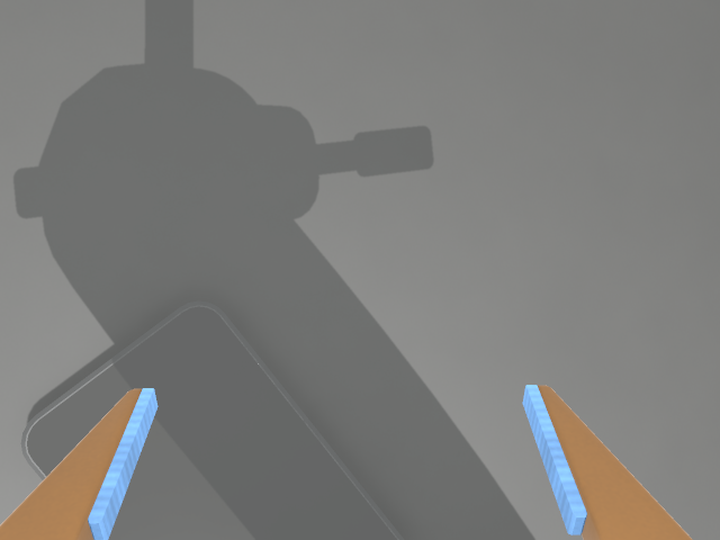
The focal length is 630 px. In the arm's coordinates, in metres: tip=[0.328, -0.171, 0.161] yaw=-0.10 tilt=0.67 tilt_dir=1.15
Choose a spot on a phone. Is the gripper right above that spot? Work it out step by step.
Phone: pixel (212, 443)
Where the gripper would land, going straight down: (276, 368)
Gap right in the image ≈ -0.022 m
Gap up in the image ≈ -0.023 m
Image right, in the arm's axes = (cos(yaw), sin(yaw)) = (cos(-0.10), sin(-0.10)) = (0.995, -0.100)
Image up, in the arm's axes = (-sin(yaw), cos(yaw)) = (0.100, 0.995)
Move = gap right * image right + gap up * image up = -0.022 * (0.995, -0.100) + (-0.023) * (0.100, 0.995) = (-0.024, -0.021) m
New position = tip + move = (0.328, -0.171) + (-0.024, -0.021) = (0.304, -0.192) m
Distance to move = sqrt((-0.024)^2 + (-0.021)^2) = 0.032 m
Lined up (within 0.02 m)? 0.032 >= 0.02, so no
